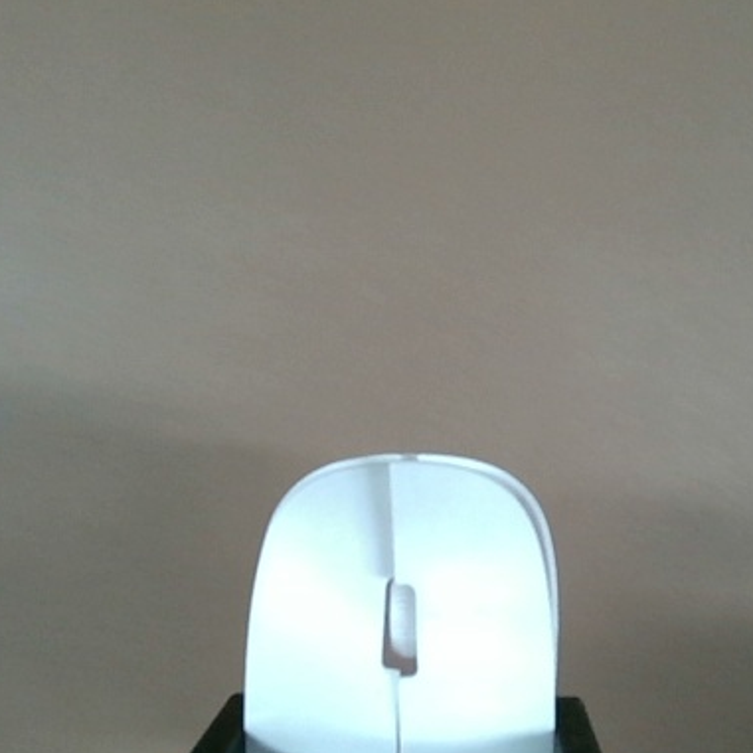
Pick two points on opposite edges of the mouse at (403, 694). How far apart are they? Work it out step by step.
Real span ≈ 5.3 cm
Edges: (246, 694), (554, 694)
Span in pixels = 554 − 246 = 308 px
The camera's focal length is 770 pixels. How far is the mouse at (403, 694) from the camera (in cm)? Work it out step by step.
Distance = focal length × real span ÷ span in pixels = 770 × 5.3 ÷ 308 = 13.2 cm
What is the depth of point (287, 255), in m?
0.274
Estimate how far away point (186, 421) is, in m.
0.278
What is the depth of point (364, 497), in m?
0.132
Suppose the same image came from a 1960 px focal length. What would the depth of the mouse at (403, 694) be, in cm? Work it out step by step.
Distance = focal length × real span ÷ span in pixels = 1960 × 5.3 ÷ 308 = 33.7 cm
